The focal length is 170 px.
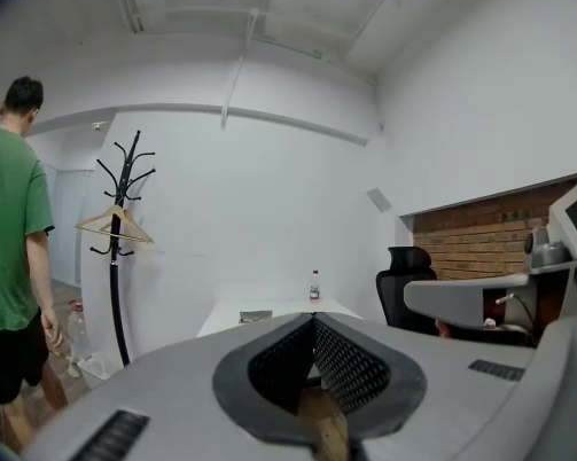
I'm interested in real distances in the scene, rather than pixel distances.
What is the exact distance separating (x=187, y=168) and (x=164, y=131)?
1.399 feet

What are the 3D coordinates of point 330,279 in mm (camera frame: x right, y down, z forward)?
(322, 381, 1286)

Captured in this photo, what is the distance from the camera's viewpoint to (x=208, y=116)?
4.060 ft

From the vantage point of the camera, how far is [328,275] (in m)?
1.287

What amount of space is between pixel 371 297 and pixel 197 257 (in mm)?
1389

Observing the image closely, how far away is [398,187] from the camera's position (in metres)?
1.298

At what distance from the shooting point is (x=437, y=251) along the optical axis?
40.84 inches

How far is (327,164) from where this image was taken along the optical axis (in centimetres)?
139.5

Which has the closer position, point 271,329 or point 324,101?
point 271,329

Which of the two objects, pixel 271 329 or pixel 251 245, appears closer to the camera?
pixel 271 329

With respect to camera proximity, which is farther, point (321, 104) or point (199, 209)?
point (321, 104)

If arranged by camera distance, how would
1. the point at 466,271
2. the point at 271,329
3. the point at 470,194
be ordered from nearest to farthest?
the point at 271,329, the point at 470,194, the point at 466,271

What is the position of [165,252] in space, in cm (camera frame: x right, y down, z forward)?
(-84.8, 15.7, 109.3)

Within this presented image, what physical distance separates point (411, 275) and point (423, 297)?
1.107m

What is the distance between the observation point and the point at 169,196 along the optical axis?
3.720 ft

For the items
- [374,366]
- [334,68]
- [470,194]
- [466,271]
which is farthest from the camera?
[334,68]

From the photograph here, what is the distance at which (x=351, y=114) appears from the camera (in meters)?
1.444

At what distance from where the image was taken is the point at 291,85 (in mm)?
1344

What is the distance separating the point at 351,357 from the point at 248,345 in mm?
47

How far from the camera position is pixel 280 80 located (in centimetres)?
132.7

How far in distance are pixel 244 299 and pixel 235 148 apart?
3.662ft

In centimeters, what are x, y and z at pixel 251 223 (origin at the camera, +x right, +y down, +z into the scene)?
(-26.0, -5.2, 122.6)

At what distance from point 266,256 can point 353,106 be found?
5.586ft
